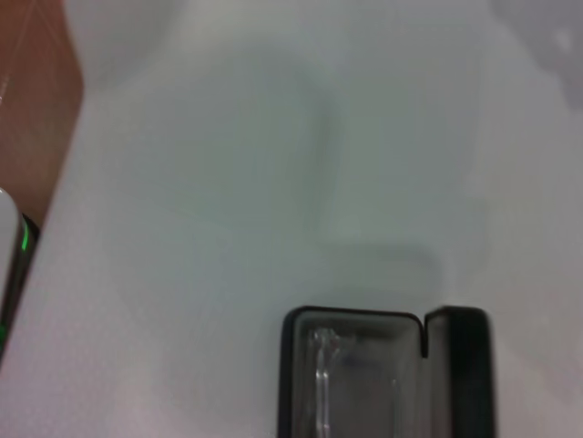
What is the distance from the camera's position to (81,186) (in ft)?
0.801

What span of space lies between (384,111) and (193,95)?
0.347ft

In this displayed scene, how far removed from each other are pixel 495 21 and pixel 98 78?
239 mm

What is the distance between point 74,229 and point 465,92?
0.751 ft

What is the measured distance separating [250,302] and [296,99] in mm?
108

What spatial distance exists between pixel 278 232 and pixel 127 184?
7.4cm

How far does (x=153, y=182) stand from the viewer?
256 millimetres

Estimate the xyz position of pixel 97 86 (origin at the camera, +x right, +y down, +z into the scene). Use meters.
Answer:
(-0.092, -0.061, 0.255)

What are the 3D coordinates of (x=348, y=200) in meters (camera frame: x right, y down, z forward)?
(0.027, -0.011, 0.289)

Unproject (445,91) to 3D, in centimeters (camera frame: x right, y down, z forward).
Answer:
(8.7, -7.5, 32.4)

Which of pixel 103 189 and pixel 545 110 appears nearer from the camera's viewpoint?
pixel 103 189

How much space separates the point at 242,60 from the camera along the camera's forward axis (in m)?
0.282

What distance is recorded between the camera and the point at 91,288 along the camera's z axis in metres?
0.237

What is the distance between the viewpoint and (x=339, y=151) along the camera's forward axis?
0.961ft

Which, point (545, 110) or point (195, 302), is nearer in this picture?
point (195, 302)

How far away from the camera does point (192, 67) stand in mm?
272

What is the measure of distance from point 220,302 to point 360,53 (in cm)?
15.7

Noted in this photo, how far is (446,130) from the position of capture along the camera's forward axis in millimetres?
318

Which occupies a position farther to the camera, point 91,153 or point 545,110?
point 545,110

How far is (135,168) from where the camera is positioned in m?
0.254

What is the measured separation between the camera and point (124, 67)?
0.261m
